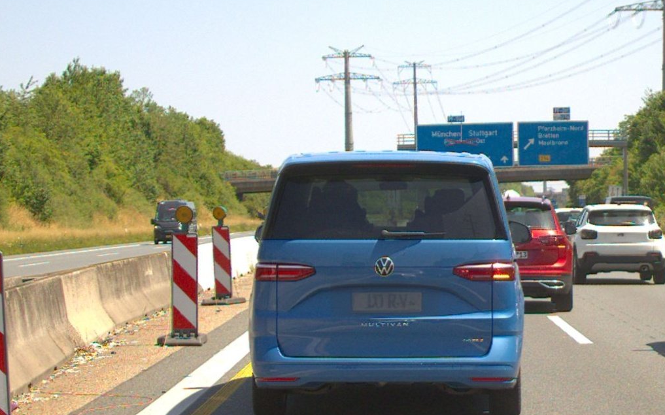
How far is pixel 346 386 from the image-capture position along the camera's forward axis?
1477 cm

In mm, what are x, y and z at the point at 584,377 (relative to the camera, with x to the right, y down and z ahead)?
(2205, 1482, 19573)

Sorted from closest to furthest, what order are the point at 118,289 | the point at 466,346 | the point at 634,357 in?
the point at 466,346 < the point at 634,357 < the point at 118,289

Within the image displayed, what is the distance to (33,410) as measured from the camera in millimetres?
16455

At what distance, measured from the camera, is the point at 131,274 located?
28.5 metres

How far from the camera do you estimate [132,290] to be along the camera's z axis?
2847 cm

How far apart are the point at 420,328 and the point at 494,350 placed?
1.67 ft

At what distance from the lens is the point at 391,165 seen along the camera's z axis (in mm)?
14804

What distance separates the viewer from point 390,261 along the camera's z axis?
14796mm

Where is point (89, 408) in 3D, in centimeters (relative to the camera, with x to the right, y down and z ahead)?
(-180, 148, 1672)

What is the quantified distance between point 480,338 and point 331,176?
147 cm

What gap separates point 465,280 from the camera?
14.8 m

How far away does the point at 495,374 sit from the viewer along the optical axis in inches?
580

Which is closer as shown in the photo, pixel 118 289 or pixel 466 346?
pixel 466 346

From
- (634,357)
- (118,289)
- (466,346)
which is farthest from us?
(118,289)

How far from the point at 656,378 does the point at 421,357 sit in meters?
4.98

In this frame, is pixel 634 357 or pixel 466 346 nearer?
pixel 466 346

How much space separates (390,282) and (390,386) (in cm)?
68

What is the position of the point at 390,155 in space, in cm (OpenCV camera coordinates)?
(40, -36, 1545)

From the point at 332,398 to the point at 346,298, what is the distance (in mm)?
951

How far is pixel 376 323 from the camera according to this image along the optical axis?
48.6 feet

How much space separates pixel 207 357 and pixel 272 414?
6277 millimetres
